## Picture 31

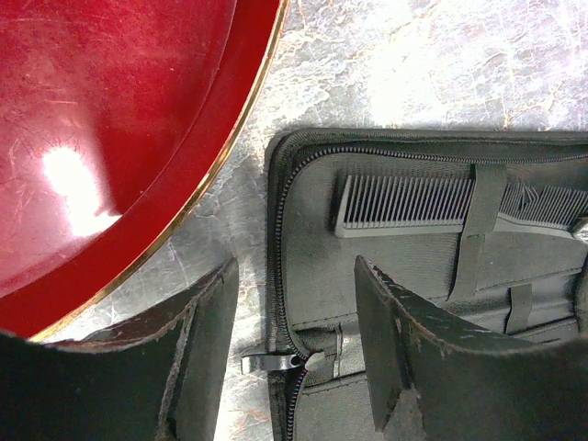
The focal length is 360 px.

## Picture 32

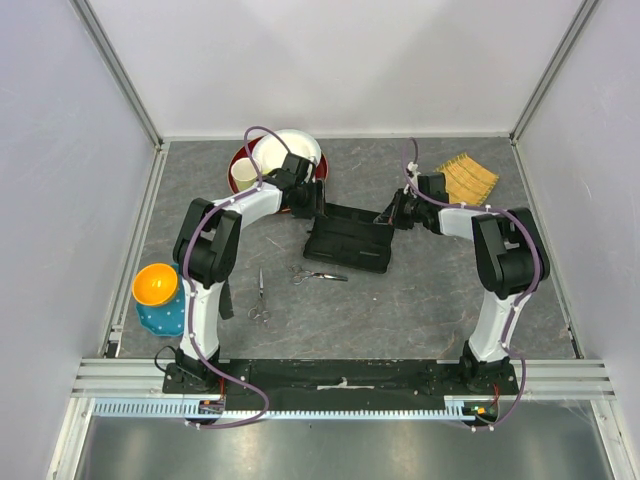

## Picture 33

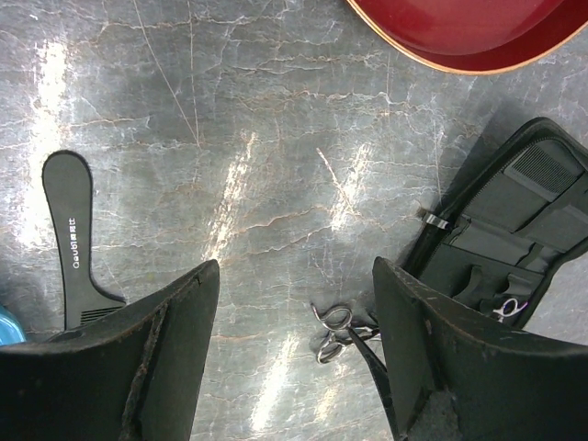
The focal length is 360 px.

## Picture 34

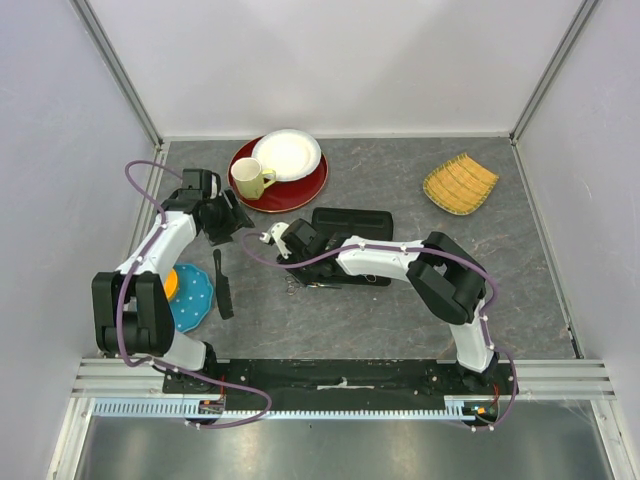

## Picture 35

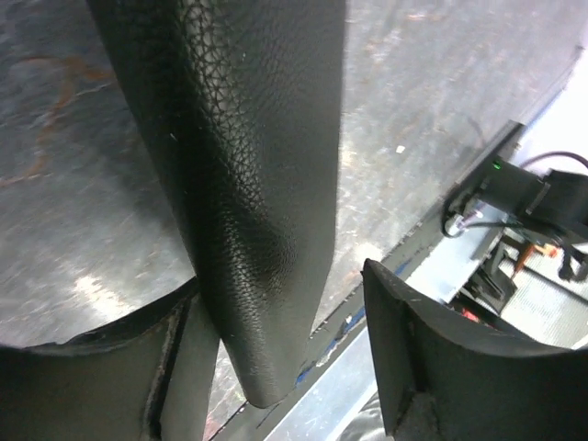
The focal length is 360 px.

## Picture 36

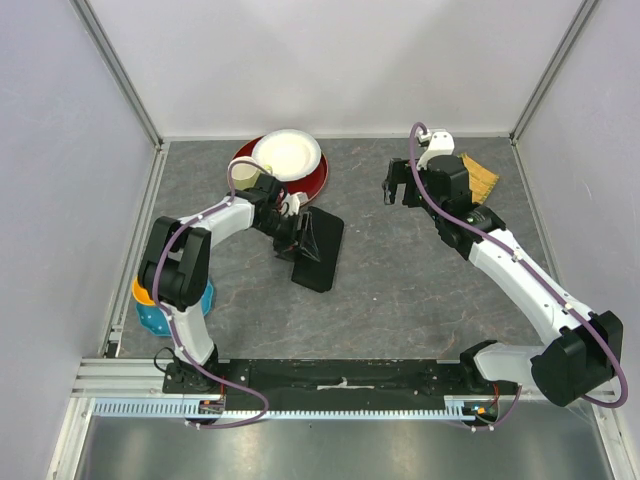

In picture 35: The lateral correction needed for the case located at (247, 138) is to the left.
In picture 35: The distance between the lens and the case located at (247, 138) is 8.2 cm.
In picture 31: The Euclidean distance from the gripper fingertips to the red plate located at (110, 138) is 8.2 cm.
